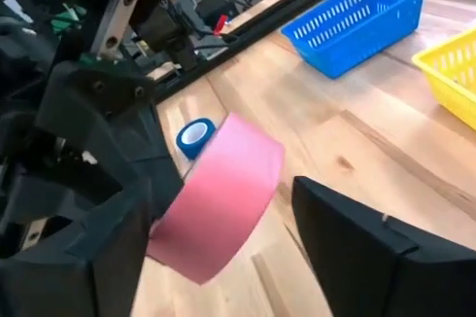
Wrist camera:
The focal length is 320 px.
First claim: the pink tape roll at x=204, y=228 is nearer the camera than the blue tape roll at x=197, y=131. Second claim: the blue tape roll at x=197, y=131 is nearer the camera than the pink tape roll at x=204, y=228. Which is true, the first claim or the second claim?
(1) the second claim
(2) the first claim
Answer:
2
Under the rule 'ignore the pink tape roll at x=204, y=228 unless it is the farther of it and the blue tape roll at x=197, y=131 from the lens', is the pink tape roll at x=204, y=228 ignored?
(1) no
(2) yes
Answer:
2
